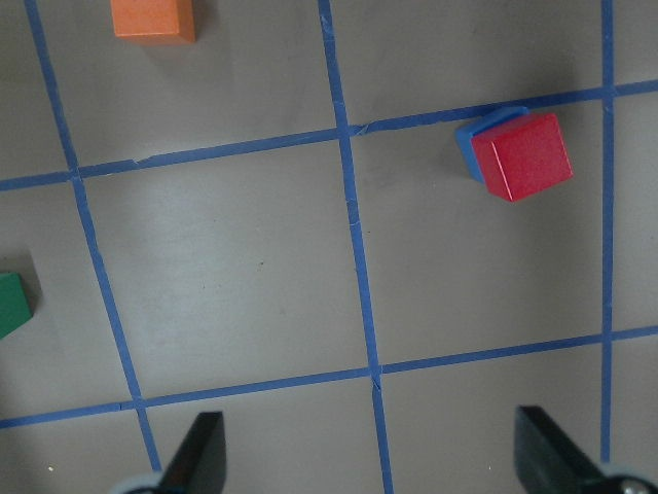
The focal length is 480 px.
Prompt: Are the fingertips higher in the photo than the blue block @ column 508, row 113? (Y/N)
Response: N

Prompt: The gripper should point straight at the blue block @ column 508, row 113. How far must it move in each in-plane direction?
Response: 13.0 cm right / 13.9 cm up

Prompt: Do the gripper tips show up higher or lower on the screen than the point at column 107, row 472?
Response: Higher

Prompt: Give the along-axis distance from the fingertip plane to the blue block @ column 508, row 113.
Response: About 24.3 cm

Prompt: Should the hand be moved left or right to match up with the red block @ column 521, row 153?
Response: Right

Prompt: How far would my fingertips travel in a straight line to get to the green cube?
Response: About 42.0 cm

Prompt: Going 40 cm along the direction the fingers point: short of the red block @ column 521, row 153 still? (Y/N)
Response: N

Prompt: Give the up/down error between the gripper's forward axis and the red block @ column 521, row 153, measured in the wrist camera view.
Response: 10.4 cm up

